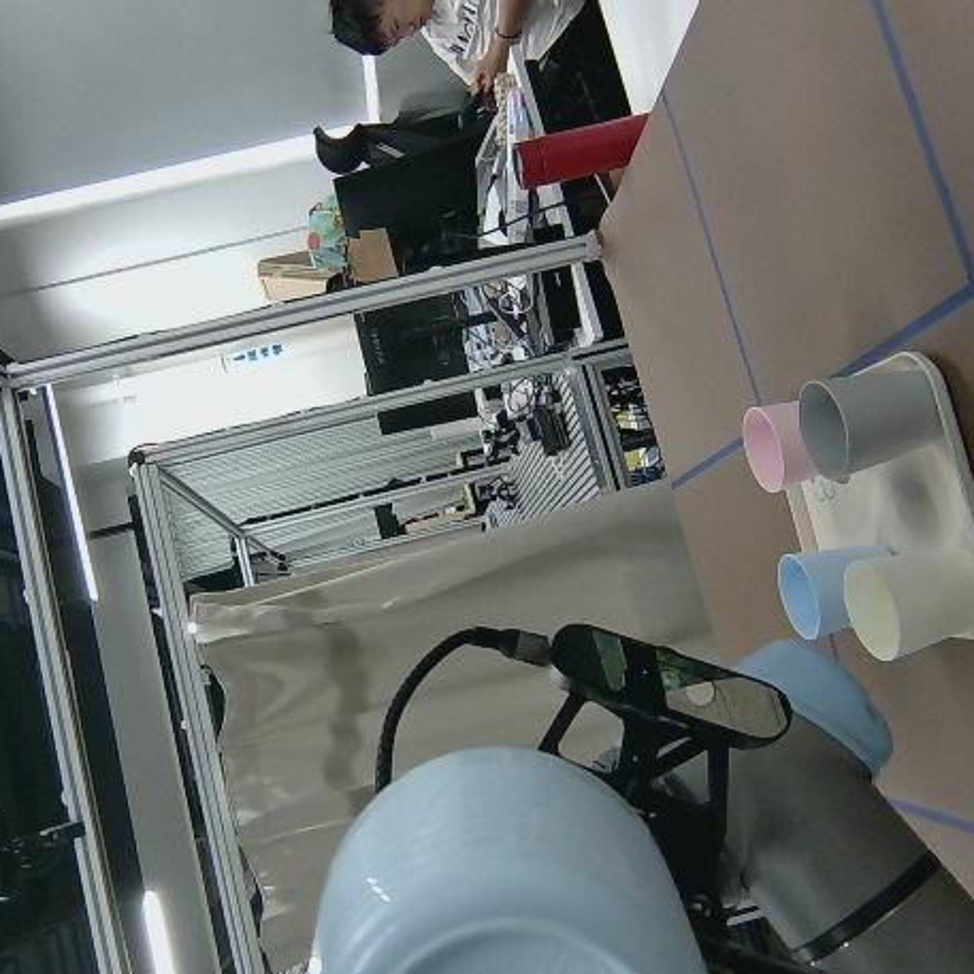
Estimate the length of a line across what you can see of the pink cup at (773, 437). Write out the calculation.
True size ≈ 7.0 cm
Endpoints: (765, 406), (786, 487)
Size in pixels = √((786 − 765)² + (487 − 406)²) = 84 px
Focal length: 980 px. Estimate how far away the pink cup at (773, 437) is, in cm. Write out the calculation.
Depth = focal length × true size / size in pixels = 980 × 7.0 / 84 = 81.7 cm
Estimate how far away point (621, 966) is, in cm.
24.7
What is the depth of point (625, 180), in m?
1.30
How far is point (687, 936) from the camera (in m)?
0.27
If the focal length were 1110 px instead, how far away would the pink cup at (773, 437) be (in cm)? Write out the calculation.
Depth = focal length × true size / size in pixels = 1110 × 7.0 / 84 = 92.5 cm
